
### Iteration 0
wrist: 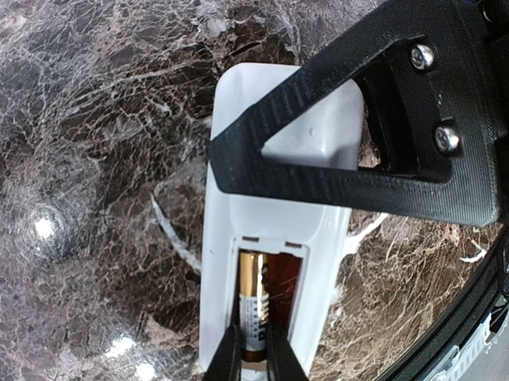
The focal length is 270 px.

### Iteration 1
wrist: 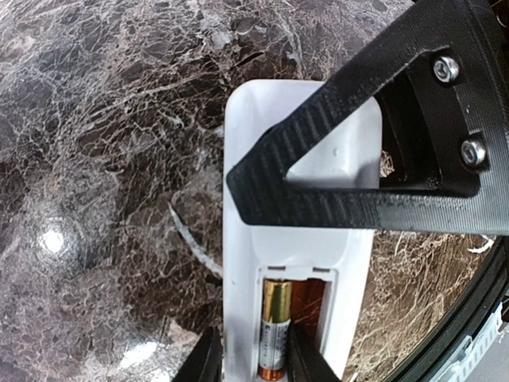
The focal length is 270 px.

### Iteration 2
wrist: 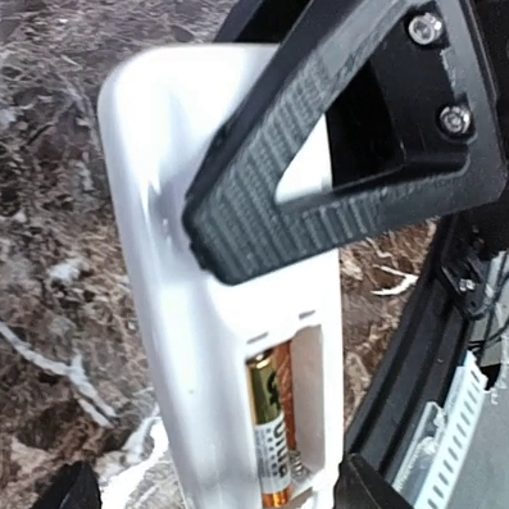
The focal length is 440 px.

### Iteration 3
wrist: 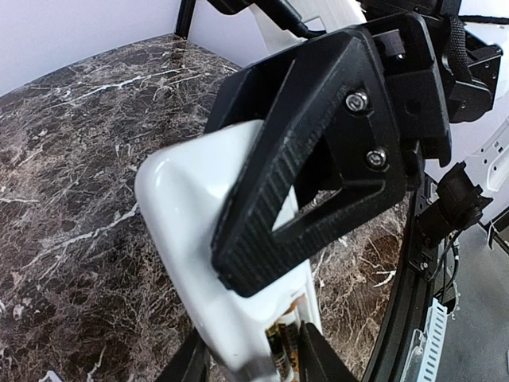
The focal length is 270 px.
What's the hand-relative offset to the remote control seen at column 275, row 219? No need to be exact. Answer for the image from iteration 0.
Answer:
right: 1 cm, up: 5 cm and forward: 1 cm
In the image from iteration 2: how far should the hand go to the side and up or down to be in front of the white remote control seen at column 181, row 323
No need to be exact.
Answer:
left: 1 cm and up: 4 cm
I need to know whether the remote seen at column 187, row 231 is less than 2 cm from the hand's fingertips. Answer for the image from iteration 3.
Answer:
no
